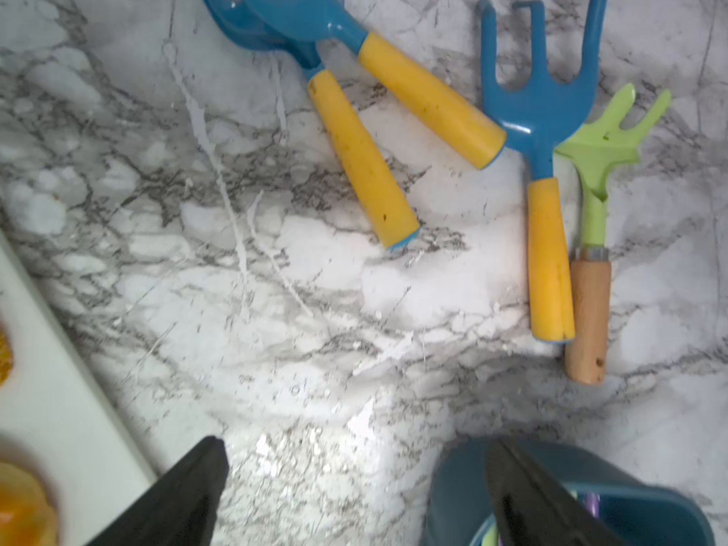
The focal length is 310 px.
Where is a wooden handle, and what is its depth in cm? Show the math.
Pixel: (589, 303)
Opposite edges: (583, 383), (592, 259)
Span in pixels = √((592 − 583)² + (383 − 259)²) = 124 px
Actual span ≈ 7.8 cm
Depth = focal length × actual span ÷ span in pixels = 310 × 7.8 ÷ 124 = 19.5 cm
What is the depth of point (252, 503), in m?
0.198
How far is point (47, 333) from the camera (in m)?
0.171
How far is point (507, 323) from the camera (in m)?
0.219
